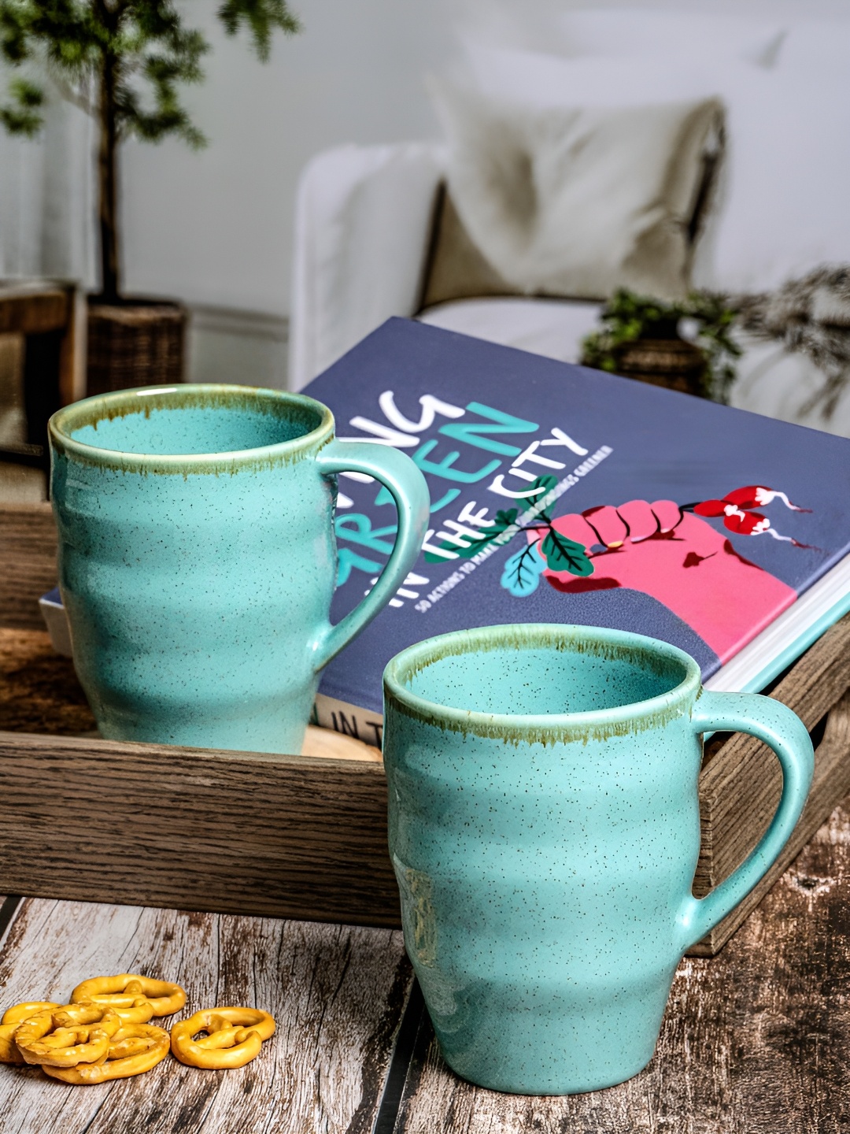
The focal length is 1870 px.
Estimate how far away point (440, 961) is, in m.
0.599
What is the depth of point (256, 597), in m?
0.713
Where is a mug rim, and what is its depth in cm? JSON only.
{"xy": [540, 720], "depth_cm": 56.4}
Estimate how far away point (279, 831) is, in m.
0.702
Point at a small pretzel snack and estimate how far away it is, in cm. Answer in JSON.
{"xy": [120, 1057], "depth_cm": 61.3}
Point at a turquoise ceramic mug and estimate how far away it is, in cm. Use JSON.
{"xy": [558, 839], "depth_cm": 57.6}
